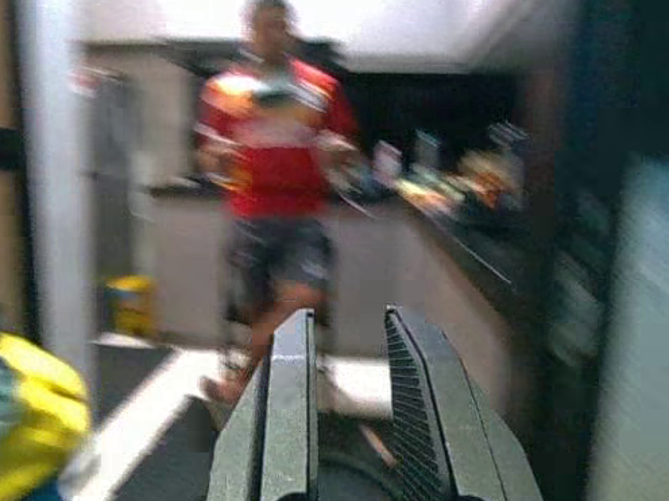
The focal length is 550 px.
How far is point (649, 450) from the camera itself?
312 mm

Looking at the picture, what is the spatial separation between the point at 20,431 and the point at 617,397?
39.9 centimetres

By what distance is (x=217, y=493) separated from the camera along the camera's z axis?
0.069 meters

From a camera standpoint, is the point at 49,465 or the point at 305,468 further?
the point at 49,465

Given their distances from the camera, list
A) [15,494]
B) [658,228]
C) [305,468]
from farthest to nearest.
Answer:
[15,494] → [658,228] → [305,468]

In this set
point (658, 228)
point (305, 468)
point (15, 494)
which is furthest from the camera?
point (15, 494)

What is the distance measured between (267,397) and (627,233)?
27.8 centimetres

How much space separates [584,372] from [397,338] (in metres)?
0.270

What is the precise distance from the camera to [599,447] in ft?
1.082

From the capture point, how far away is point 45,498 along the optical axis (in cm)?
41.1

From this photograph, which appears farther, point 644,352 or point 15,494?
point 15,494

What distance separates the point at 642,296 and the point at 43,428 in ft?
1.363

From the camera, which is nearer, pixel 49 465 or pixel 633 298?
pixel 633 298

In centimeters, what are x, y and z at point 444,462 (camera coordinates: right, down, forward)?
(1.5, 2.9, 7.5)

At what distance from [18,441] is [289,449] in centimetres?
40.3

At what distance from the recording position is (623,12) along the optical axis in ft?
1.016

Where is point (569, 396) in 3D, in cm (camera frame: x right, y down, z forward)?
(14.5, 9.0, 34.8)

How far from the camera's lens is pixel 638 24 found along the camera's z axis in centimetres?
30.5

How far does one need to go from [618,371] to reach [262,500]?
0.994 feet

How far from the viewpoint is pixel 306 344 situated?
93 mm

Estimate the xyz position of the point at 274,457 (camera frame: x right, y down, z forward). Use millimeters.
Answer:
(-8, 27, 71)

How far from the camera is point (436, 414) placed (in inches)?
3.18

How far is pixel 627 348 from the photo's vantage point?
0.311 meters
